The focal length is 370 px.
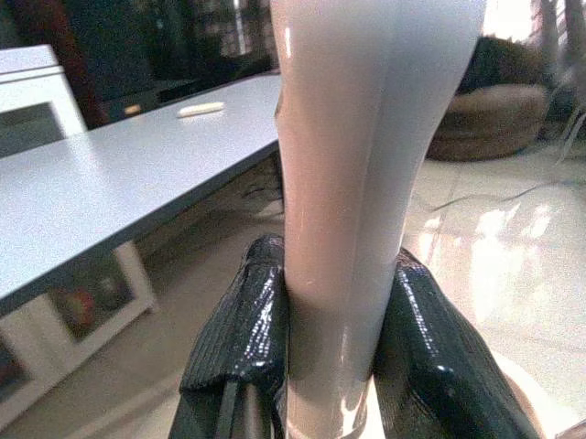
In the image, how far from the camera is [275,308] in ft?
0.21

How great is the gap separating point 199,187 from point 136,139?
38.6 centimetres

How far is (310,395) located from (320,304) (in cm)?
2.9

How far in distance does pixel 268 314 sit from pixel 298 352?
18mm

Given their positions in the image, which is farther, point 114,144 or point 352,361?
point 114,144

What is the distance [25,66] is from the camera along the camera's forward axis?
900 mm

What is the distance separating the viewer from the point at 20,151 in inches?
35.06

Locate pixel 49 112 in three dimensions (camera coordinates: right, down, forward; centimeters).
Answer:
(-62.4, -27.4, 94.5)

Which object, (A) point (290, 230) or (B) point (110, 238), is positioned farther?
(B) point (110, 238)

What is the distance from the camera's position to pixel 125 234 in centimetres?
42.6

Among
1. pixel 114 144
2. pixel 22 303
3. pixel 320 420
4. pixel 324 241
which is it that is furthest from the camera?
pixel 114 144

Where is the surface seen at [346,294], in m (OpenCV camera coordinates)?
(0.009, 0.013, 0.066)

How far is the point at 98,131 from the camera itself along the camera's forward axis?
0.96 m

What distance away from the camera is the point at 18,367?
0.93 meters

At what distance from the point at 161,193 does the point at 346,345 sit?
461 mm

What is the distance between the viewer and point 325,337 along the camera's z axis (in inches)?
2.84

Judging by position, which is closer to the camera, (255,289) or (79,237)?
(255,289)

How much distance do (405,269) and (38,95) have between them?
1118 mm

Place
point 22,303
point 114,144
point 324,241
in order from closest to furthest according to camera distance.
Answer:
point 324,241, point 22,303, point 114,144

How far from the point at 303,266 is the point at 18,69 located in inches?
44.10

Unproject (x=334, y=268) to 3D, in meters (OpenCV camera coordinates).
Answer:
(0.007, 0.008, 0.063)

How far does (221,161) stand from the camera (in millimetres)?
573

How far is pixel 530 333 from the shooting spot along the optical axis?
96.8 cm
